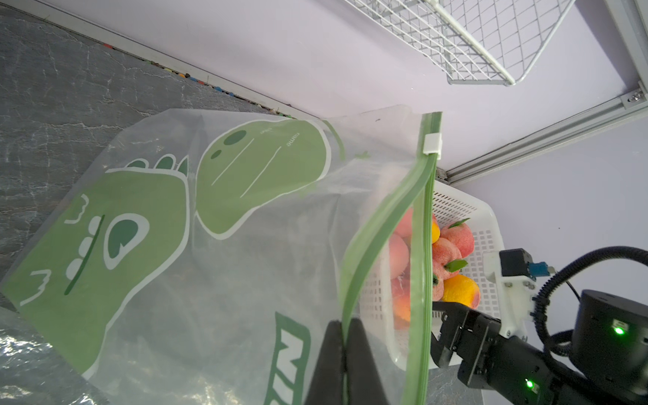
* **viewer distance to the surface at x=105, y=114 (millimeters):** 305
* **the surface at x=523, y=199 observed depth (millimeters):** 557
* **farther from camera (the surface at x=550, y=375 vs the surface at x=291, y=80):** surface at x=291, y=80
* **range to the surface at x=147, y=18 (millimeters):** 341
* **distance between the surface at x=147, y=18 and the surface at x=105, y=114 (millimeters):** 141
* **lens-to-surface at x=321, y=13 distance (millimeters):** 326
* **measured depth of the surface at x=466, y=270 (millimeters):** 523
